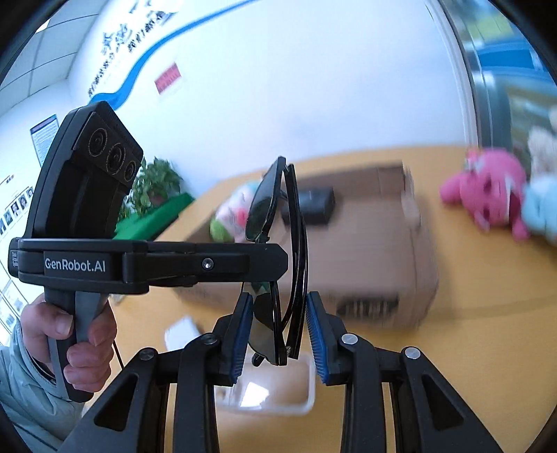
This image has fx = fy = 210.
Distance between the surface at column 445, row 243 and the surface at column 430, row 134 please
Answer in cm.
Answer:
~67.9 cm
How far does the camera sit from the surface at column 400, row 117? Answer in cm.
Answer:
It's roughly 66.6 cm from the lens.
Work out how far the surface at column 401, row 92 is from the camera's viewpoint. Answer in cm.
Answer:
Somewhere near 59.5 cm.
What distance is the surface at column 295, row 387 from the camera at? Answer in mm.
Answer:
Roughly 209 mm.
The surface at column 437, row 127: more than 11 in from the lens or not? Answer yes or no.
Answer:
Yes.
